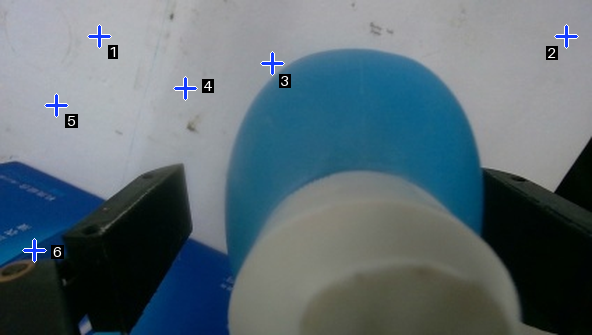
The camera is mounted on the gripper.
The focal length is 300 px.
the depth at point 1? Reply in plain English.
I'd say 21.2 cm.

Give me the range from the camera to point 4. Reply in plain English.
Somewhere near 21.6 cm.

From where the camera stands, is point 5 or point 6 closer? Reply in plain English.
Going with point 6.

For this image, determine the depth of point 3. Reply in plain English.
Approximately 20.7 cm.

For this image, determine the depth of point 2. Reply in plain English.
Roughly 18.8 cm.

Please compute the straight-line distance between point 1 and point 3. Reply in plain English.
~12.5 cm

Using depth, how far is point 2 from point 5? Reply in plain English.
Approximately 35.3 cm.

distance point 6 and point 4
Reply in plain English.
Looks like 13.2 cm.

